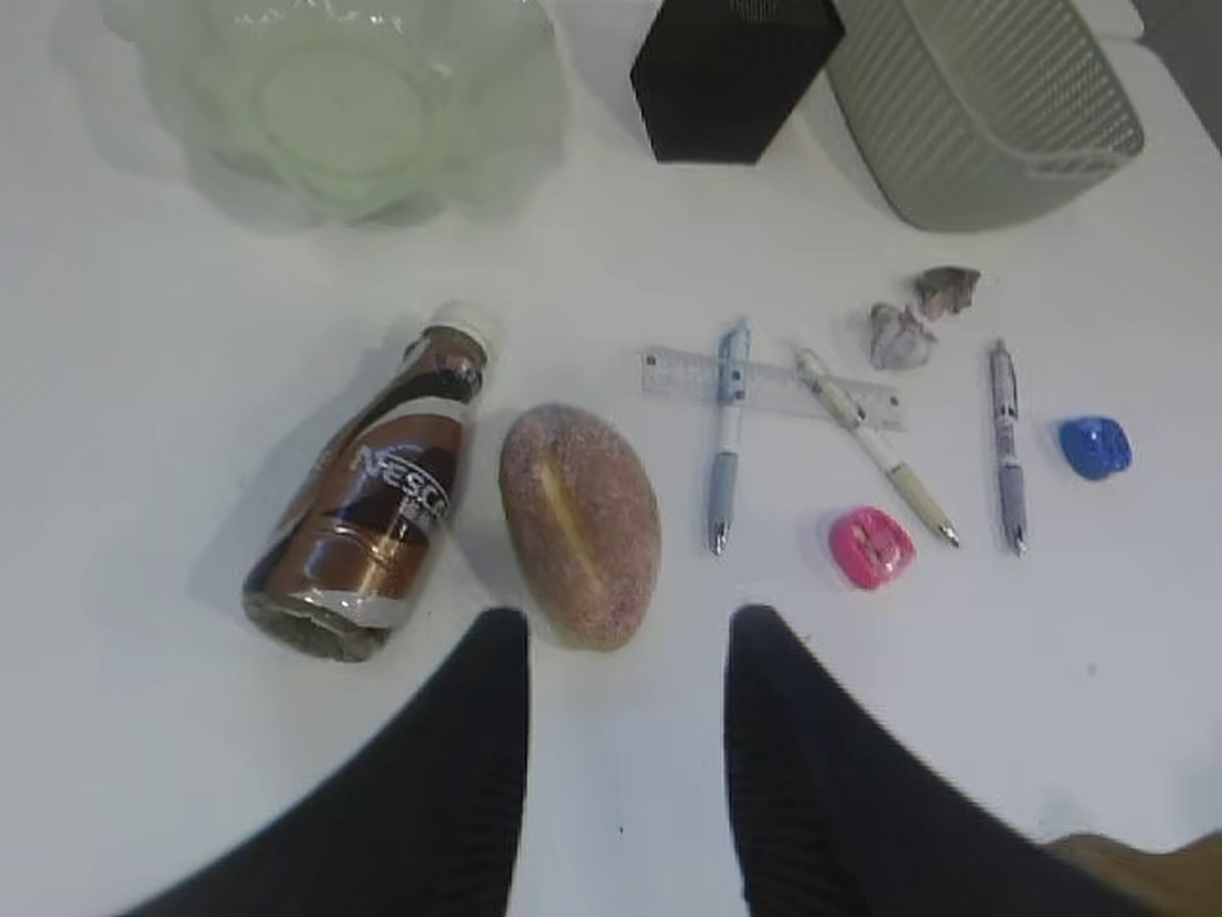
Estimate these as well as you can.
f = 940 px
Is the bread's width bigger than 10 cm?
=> No
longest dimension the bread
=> 11.0 cm
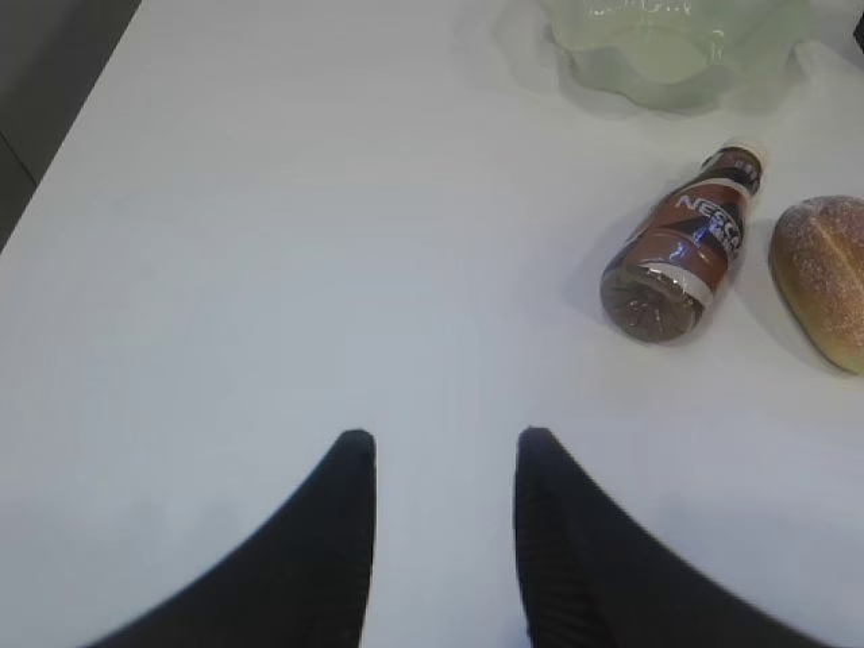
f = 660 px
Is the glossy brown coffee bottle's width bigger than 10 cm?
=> No
